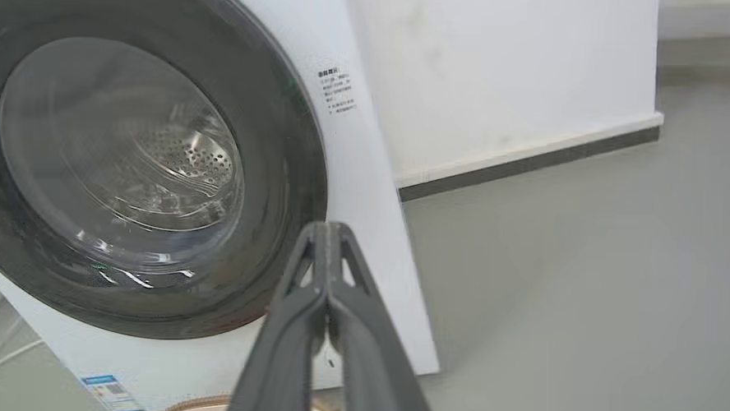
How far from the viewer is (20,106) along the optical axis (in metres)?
0.441

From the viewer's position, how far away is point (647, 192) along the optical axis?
0.950m

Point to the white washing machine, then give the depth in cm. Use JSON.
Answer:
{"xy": [356, 68], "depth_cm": 41.2}

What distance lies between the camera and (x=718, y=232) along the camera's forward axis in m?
0.802

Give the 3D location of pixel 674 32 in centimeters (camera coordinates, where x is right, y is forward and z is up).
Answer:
(99.7, 141.9, 56.0)

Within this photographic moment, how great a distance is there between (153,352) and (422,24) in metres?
0.863

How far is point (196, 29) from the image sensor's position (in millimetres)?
354

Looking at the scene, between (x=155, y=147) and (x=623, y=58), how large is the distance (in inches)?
40.59

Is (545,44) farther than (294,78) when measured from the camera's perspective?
Yes

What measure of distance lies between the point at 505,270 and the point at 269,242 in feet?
1.821

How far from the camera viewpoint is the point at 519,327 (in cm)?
73.0

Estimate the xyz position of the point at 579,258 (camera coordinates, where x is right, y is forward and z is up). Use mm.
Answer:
(409, 834, -103)

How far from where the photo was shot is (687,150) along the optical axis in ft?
3.412

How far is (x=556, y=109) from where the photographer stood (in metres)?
1.066

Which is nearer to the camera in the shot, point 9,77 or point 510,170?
point 9,77

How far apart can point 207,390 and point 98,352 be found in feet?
0.621

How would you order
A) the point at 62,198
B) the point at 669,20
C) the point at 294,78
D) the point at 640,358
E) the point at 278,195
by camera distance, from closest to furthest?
1. the point at 294,78
2. the point at 278,195
3. the point at 62,198
4. the point at 640,358
5. the point at 669,20

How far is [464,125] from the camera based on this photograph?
3.550 feet
